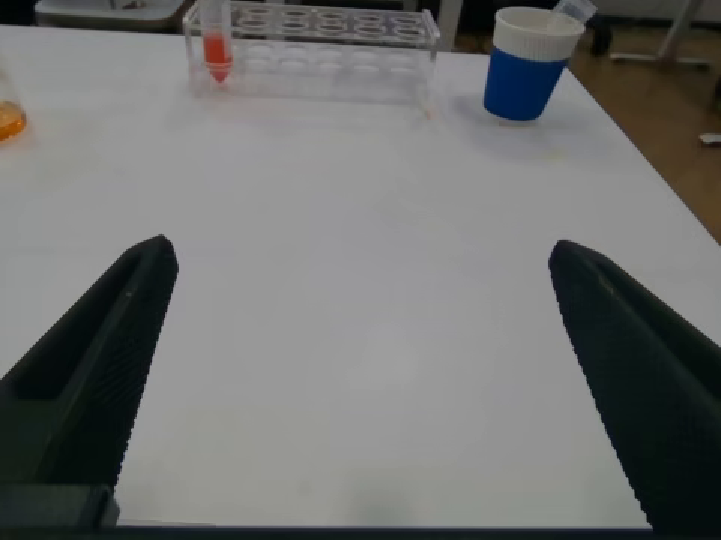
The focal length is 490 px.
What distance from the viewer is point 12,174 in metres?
0.369

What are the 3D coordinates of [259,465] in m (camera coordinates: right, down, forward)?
(-0.048, 0.093, 0.228)

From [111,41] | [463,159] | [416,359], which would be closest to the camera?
[416,359]

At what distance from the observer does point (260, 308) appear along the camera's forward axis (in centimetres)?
29.7

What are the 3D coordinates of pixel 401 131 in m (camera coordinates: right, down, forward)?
(0.039, -0.133, 0.472)

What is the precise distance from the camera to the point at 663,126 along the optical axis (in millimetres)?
2246

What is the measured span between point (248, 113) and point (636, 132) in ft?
7.140

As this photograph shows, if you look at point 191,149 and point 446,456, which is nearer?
point 446,456

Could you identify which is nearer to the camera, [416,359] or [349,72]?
[416,359]

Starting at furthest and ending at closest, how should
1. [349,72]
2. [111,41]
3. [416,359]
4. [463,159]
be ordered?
[111,41] → [349,72] → [463,159] → [416,359]

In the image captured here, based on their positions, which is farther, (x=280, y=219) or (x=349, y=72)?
(x=349, y=72)

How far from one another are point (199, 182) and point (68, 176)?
105 millimetres

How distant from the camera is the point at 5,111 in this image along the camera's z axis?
0.392 metres

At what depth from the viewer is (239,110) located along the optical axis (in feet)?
1.566

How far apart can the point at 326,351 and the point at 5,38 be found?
599 millimetres

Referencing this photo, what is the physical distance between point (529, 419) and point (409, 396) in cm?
6.4

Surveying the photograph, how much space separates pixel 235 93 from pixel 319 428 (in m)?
0.387

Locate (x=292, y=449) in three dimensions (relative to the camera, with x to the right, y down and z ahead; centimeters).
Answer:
(-3.4, 8.8, 23.5)

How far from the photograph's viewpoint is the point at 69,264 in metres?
0.306

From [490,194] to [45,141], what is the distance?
38.5cm

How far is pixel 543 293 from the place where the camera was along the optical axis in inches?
12.97

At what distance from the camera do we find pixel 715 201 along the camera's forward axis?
5.969ft

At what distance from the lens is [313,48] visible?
52.8 centimetres
